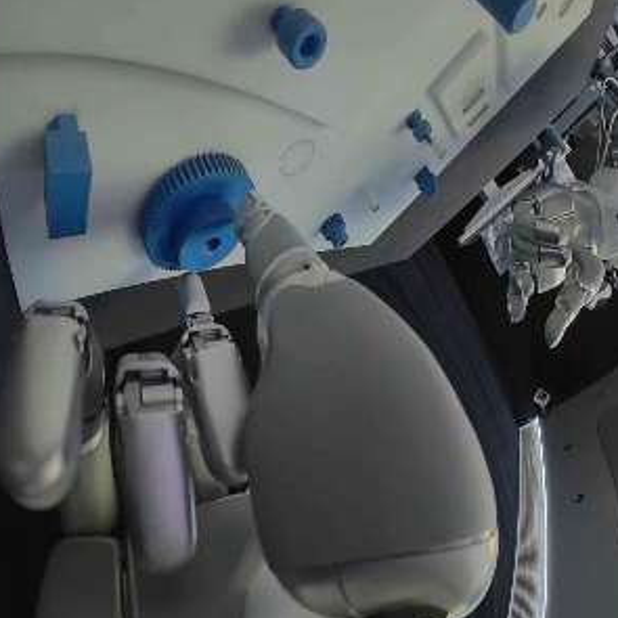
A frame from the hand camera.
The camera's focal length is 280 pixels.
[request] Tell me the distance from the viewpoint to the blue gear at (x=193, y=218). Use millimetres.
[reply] 111 millimetres
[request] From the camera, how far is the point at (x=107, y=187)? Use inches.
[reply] 3.4 inches
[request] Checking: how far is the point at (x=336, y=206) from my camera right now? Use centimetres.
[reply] 23.3 centimetres
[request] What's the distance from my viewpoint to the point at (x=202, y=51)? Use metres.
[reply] 0.063 metres
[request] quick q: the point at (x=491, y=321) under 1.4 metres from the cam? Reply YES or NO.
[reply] NO
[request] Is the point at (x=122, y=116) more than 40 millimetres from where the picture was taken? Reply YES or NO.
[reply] YES
